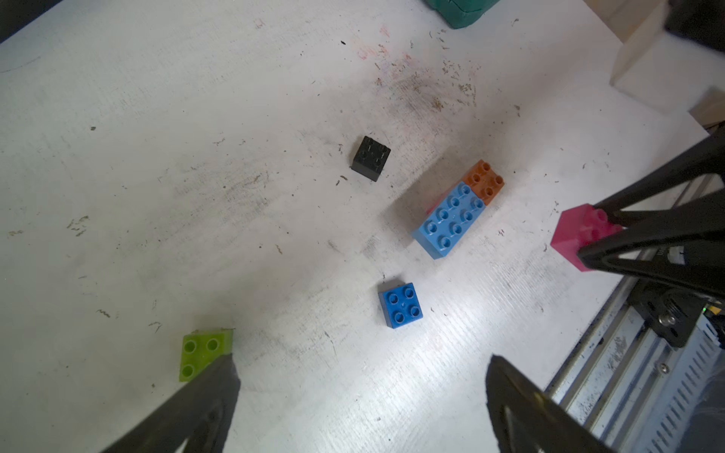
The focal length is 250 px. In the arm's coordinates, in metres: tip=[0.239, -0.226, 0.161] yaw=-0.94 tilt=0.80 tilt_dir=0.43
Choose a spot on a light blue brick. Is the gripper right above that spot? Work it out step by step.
Light blue brick: pixel (450, 220)
Spot straight below the gripper: (329, 335)
Error right in the image ≈ 0.095 m
Error up in the image ≈ 0.090 m
Image right, in the arm's axes = (cos(yaw), sin(yaw)) = (cos(-0.94), sin(-0.94)) = (0.590, -0.808)
Image up, in the arm's axes = (-sin(yaw), cos(yaw)) = (0.808, 0.590)
Move = error right × image right + error up × image up = 0.095 × (0.590, -0.808) + 0.090 × (0.808, 0.590) = (0.129, -0.024) m
New position = tip + move = (0.239, -0.226) + (0.129, -0.024) = (0.368, -0.250) m
Length of the move = √(0.129² + (-0.024)²) = 0.131 m
Lined up (within 0.02 m)? 0.131 ≥ 0.02, so no
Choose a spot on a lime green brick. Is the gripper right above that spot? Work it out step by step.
Lime green brick: pixel (200, 352)
Spot straight below the gripper: (329, 335)
Error right in the image ≈ -0.101 m
Error up in the image ≈ -0.008 m
Image right, in the arm's axes = (cos(yaw), sin(yaw)) = (cos(-0.94), sin(-0.94)) = (0.590, -0.808)
Image up, in the arm's axes = (-sin(yaw), cos(yaw)) = (0.808, 0.590)
Move = error right × image right + error up × image up = -0.101 × (0.590, -0.808) + (-0.008) × (0.808, 0.590) = (-0.066, 0.077) m
New position = tip + move = (0.239, -0.226) + (-0.066, 0.077) = (0.173, -0.149) m
Length of the move = √((-0.066)² + 0.077²) = 0.101 m
Lined up (within 0.02 m)? 0.101 ≥ 0.02, so no
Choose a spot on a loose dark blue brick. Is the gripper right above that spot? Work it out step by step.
Loose dark blue brick: pixel (400, 306)
Spot straight below the gripper: (329, 335)
Error right in the image ≈ 0.063 m
Error up in the image ≈ 0.025 m
Image right, in the arm's axes = (cos(yaw), sin(yaw)) = (cos(-0.94), sin(-0.94)) = (0.590, -0.808)
Image up, in the arm's axes = (-sin(yaw), cos(yaw)) = (0.808, 0.590)
Move = error right × image right + error up × image up = 0.063 × (0.590, -0.808) + 0.025 × (0.808, 0.590) = (0.057, -0.036) m
New position = tip + move = (0.239, -0.226) + (0.057, -0.036) = (0.296, -0.262) m
Length of the move = √(0.057² + (-0.036)²) = 0.067 m
Lined up (within 0.02 m)? 0.067 ≥ 0.02, so no
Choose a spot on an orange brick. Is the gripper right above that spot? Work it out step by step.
Orange brick: pixel (483, 181)
Spot straight below the gripper: (329, 335)
Error right in the image ≈ 0.133 m
Error up in the image ≈ 0.128 m
Image right, in the arm's axes = (cos(yaw), sin(yaw)) = (cos(-0.94), sin(-0.94)) = (0.590, -0.808)
Image up, in the arm's axes = (-sin(yaw), cos(yaw)) = (0.808, 0.590)
Move = error right × image right + error up × image up = 0.133 × (0.590, -0.808) + 0.128 × (0.808, 0.590) = (0.182, -0.032) m
New position = tip + move = (0.239, -0.226) + (0.182, -0.032) = (0.421, -0.258) m
Length of the move = √(0.182² + (-0.032)²) = 0.185 m
Lined up (within 0.02 m)? 0.185 ≥ 0.02, so no
